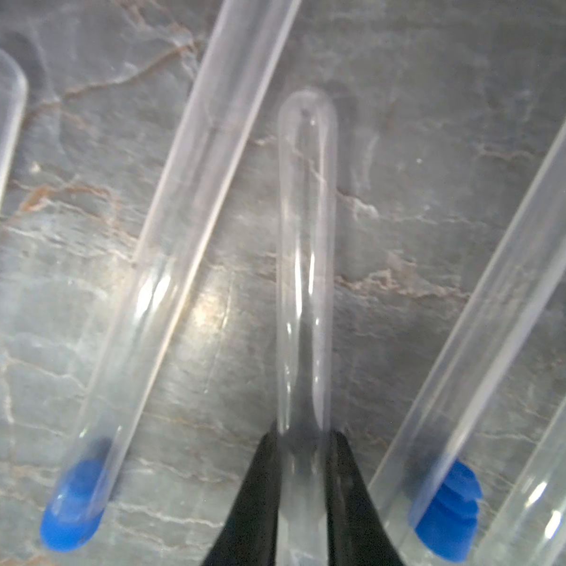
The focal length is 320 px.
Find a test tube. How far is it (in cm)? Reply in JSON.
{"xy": [253, 24], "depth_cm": 7.2}
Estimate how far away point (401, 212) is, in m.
0.081
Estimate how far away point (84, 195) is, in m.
0.081
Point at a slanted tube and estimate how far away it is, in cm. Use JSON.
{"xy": [306, 122], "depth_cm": 7.6}
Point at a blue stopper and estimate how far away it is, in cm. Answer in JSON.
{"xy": [67, 525], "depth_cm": 8.8}
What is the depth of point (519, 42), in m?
0.072
